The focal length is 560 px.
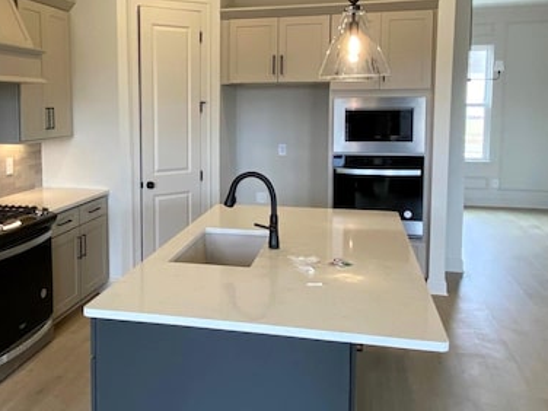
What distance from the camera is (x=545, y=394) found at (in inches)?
134

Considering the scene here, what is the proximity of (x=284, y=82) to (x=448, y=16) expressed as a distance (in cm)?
138

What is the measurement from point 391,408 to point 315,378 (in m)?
1.50

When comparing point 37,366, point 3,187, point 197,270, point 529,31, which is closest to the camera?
point 197,270

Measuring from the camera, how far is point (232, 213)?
339 cm

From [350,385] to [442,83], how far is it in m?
3.37

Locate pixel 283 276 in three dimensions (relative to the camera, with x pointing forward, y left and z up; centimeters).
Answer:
(225, -3, -27)

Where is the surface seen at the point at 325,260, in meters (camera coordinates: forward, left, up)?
(2.50, -0.21, -0.23)

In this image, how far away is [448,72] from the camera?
4.61 m

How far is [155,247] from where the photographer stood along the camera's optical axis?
463cm

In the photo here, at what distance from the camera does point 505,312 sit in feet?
15.2

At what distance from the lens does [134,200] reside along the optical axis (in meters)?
4.46

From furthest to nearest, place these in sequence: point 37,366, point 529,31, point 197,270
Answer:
point 529,31 → point 37,366 → point 197,270

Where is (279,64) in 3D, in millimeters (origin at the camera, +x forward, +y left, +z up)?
(4830, -41, 1215)

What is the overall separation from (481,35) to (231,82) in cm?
517

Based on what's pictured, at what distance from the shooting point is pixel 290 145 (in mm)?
5466

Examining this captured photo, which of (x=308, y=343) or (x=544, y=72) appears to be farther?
(x=544, y=72)

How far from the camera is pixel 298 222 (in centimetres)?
323

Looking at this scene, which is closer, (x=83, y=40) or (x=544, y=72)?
(x=83, y=40)

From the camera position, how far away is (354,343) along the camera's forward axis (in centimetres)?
176

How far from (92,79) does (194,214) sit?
142 centimetres

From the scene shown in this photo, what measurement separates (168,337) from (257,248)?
3.79ft

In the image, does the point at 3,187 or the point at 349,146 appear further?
the point at 349,146
